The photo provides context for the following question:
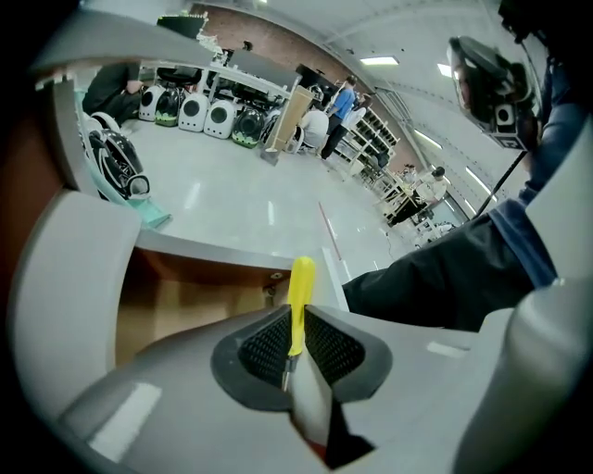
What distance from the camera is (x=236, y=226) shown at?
2.776 ft

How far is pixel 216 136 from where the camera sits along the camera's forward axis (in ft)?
4.15

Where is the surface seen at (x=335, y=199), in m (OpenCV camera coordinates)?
(0.564, -0.520, 1.829)

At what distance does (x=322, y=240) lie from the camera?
120.3 centimetres

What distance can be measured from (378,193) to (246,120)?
3.97m

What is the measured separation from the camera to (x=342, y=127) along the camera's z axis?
88.60 inches

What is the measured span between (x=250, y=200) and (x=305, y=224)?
1.628 feet

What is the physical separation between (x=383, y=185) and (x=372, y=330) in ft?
16.38

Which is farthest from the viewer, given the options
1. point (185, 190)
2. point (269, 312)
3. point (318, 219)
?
point (318, 219)

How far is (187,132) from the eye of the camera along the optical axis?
110.4 cm

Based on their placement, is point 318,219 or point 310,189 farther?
point 310,189

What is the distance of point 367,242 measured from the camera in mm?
1622

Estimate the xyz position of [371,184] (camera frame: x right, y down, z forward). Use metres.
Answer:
(2.364, -1.635, 3.846)

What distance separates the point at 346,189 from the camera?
7.581 feet

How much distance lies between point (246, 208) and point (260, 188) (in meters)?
0.31

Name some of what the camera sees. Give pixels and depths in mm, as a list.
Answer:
- yellow handle (301, 294): 102 mm

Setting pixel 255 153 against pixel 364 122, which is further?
pixel 364 122

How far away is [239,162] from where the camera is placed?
1238 millimetres
